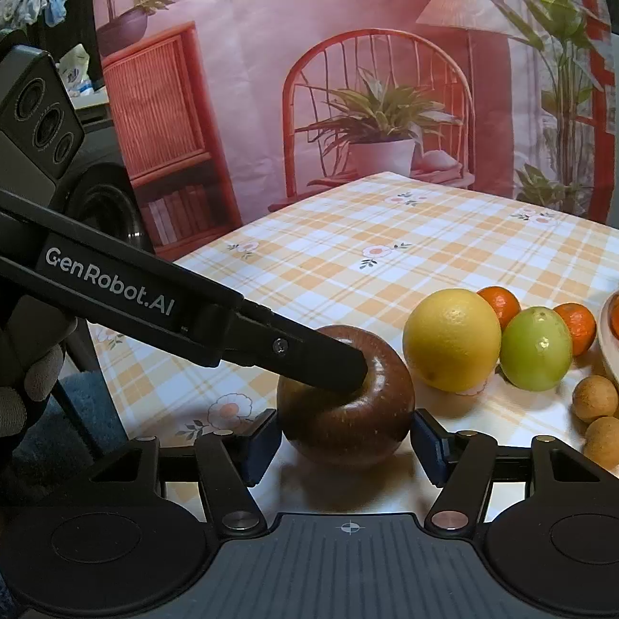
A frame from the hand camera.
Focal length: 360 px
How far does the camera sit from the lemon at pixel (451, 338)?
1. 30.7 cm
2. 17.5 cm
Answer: 2
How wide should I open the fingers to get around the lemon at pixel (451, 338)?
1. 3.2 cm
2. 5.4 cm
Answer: 2
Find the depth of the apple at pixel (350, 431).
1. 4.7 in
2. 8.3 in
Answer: 1
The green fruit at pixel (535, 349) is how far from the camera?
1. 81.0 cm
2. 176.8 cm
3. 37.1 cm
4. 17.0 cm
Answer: 4
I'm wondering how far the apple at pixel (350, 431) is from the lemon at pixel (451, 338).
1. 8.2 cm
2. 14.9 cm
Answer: 1
